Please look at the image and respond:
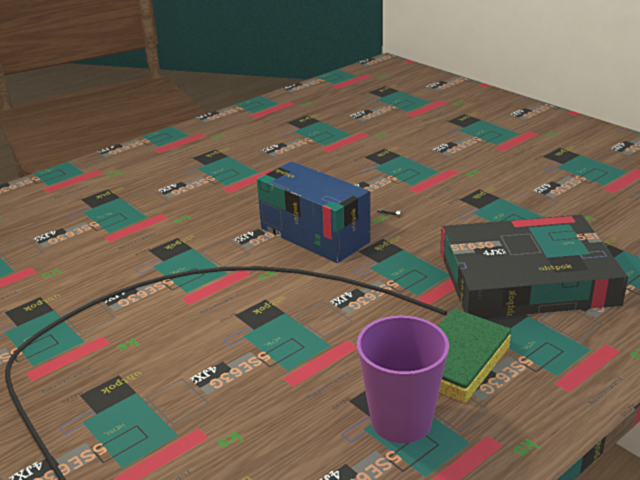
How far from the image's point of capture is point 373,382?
69.8cm

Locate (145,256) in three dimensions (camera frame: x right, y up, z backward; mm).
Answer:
(-222, -21, -1023)

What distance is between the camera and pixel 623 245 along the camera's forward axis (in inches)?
39.38

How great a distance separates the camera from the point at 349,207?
969 mm

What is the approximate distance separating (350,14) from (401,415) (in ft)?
8.70

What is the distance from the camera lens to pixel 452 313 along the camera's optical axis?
33.67 inches

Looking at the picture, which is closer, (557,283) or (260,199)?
(557,283)

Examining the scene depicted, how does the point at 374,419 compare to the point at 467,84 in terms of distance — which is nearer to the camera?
the point at 374,419

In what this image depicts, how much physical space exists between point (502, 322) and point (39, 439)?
0.49 m

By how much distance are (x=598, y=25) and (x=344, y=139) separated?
0.44 meters

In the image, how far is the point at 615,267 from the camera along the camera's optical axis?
2.917ft

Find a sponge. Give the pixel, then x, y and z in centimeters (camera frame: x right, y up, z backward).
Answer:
(470, 352), at (15.0, -11.2, -80.0)

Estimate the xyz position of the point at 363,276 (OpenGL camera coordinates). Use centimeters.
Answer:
(5.2, -4.4, -96.5)

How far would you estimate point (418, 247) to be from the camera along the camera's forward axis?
3.331 feet

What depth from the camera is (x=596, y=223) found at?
3.436ft

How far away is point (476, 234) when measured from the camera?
0.96m

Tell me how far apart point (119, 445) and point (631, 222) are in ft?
2.29

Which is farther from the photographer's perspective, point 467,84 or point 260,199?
point 467,84
